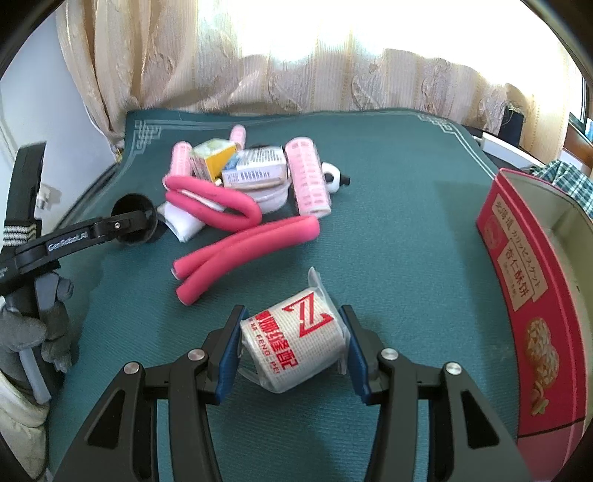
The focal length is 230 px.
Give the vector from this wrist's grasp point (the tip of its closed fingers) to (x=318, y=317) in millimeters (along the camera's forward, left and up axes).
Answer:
(-35, -10, 9)

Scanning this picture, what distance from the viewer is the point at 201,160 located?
0.763ft

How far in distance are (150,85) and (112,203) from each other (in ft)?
0.983

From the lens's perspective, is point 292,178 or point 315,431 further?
point 292,178

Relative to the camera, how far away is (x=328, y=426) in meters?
0.091

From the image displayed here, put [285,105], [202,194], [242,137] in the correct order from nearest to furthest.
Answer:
[202,194], [242,137], [285,105]

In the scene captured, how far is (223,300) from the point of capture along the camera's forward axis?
153 millimetres

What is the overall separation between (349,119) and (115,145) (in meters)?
0.566

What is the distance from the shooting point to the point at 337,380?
0.353 feet

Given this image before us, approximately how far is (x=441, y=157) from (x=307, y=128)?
229 mm

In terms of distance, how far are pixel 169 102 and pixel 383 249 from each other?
1.778ft

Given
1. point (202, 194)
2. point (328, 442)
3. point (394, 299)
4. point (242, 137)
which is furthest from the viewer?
point (242, 137)

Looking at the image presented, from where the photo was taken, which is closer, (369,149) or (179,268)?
(179,268)

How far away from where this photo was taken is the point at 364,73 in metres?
0.324

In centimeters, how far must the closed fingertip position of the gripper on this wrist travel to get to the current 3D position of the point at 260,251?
4.8

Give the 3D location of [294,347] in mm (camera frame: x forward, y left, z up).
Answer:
(89, -1, -39)

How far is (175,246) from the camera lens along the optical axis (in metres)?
0.200

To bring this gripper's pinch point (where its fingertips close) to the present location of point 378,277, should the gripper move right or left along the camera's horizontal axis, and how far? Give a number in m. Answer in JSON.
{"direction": "right", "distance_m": 0.058}

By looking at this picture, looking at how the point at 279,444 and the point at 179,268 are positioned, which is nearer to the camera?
the point at 279,444

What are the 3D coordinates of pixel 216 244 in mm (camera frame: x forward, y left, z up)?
(162, 56, 6)

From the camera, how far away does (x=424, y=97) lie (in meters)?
0.352

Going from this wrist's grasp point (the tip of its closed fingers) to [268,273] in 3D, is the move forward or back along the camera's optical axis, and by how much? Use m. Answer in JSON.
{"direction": "forward", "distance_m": 0.035}

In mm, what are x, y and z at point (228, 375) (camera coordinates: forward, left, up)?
(76, 24, -47)

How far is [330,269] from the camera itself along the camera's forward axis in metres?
0.158

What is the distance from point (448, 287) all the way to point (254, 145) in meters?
0.328

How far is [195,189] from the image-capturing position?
0.180m

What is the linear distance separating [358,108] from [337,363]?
0.483 meters
